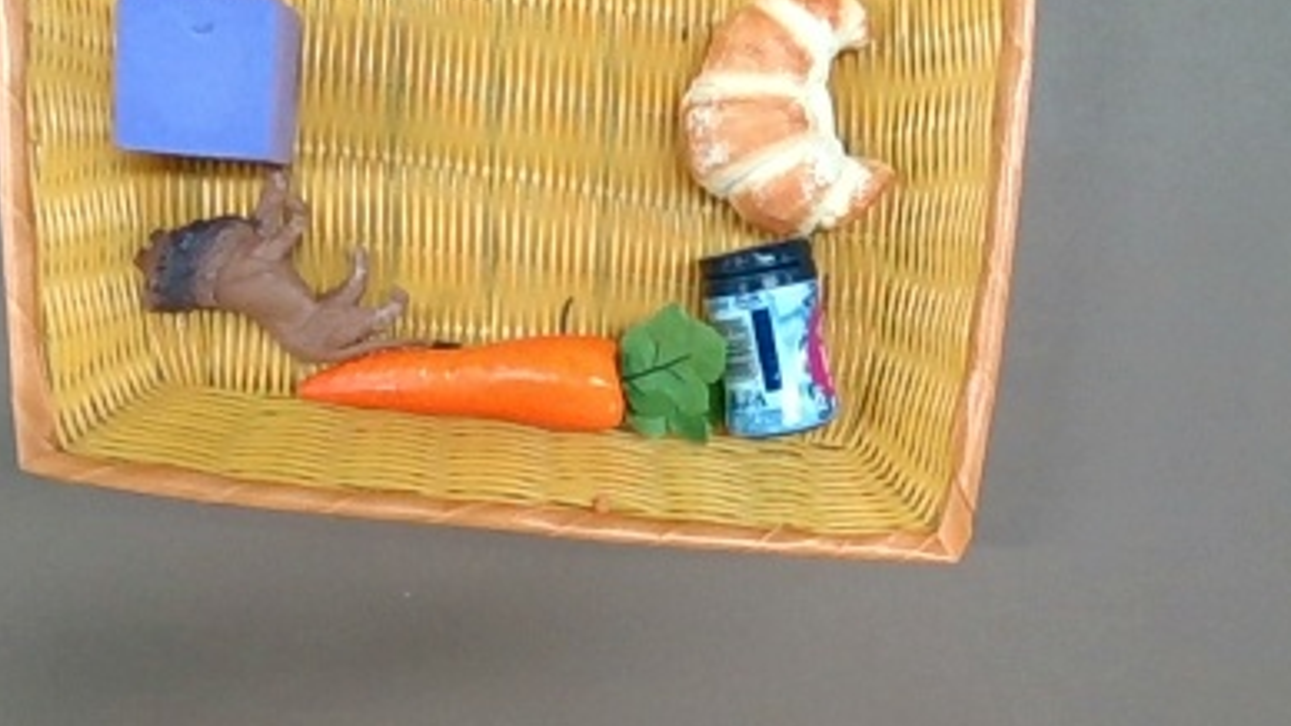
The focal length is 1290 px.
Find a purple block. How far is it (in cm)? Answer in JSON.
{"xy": [204, 54], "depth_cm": 48.5}
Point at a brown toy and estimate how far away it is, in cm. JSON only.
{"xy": [227, 261], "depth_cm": 53.2}
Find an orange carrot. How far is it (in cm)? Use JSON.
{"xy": [560, 384], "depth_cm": 54.1}
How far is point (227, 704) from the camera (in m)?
0.602
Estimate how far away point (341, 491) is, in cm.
52.2
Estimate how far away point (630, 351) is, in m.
0.538
